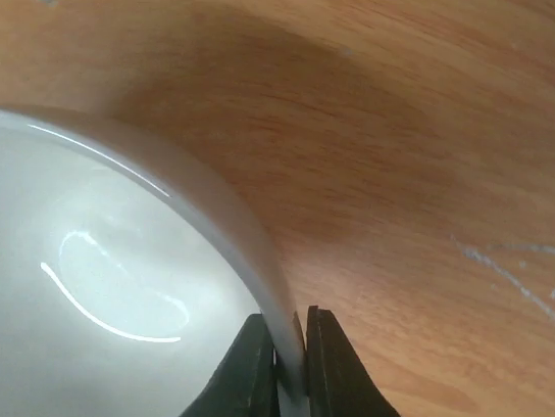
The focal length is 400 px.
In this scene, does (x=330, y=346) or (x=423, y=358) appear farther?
(x=423, y=358)

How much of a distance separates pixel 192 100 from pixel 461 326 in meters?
0.117

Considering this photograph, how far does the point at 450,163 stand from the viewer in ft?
0.398

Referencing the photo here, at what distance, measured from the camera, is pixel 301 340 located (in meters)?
0.081

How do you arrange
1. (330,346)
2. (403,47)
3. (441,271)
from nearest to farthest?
(330,346)
(403,47)
(441,271)

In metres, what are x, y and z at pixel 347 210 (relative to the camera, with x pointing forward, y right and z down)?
(0.129, 0.022, 0.000)

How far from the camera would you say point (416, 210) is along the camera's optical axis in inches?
4.99

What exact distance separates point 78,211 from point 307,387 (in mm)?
92

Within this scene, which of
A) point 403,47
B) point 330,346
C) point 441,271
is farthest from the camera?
point 441,271

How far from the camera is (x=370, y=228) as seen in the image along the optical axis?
0.130m

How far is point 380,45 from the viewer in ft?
0.369

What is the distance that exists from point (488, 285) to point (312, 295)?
0.194 ft

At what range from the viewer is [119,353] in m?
0.139

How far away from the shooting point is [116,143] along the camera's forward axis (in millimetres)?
74

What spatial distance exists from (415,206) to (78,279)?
11.4 centimetres

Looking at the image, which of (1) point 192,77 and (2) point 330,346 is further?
(1) point 192,77

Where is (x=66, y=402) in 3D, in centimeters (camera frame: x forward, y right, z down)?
(13.1, -6.7, 6.2)

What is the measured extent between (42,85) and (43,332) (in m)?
0.078

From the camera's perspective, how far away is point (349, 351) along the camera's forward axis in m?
0.072

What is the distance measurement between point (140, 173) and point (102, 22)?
2.86 inches

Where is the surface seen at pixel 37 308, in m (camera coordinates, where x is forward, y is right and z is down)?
(0.131, -0.077, 0.032)

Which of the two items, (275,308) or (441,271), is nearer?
(275,308)

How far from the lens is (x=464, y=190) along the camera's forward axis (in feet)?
0.406
